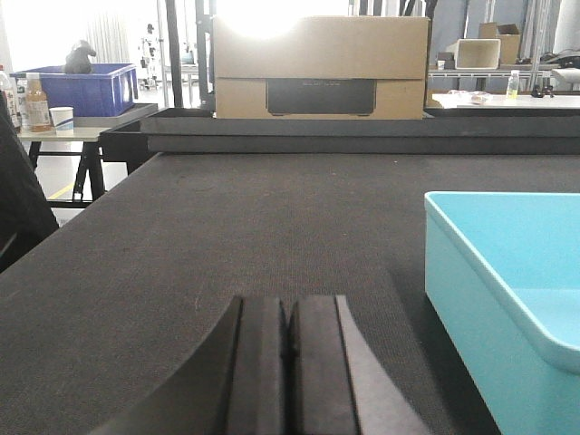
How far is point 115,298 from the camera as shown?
0.449m

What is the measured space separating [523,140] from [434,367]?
80.4 cm

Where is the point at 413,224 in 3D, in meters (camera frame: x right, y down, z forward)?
(0.187, 0.036, 0.620)

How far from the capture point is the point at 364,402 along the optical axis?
0.072m

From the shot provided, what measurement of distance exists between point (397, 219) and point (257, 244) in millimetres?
208

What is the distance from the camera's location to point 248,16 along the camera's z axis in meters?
0.958

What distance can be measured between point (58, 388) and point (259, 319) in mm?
306

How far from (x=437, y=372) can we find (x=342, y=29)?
78.4 centimetres

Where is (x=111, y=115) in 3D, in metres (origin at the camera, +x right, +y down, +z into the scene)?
(-0.585, -0.292, 1.586)

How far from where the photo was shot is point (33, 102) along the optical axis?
4.806ft

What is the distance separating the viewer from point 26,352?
37.1 cm

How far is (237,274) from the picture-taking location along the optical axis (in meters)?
0.493

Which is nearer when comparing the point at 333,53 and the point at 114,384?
the point at 114,384

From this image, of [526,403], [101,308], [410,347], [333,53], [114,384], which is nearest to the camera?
[526,403]

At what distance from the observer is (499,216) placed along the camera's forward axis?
1.423 feet

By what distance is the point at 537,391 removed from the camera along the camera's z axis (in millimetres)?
234

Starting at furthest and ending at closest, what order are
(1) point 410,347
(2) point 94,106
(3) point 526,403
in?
(2) point 94,106 > (1) point 410,347 > (3) point 526,403

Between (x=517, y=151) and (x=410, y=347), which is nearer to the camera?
(x=410, y=347)

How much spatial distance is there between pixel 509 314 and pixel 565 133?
896 millimetres

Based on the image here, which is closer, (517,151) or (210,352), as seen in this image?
(210,352)

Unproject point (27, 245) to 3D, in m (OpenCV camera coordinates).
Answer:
(-0.523, 0.098, 0.947)

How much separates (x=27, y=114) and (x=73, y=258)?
1.158 m

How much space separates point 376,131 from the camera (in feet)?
3.177
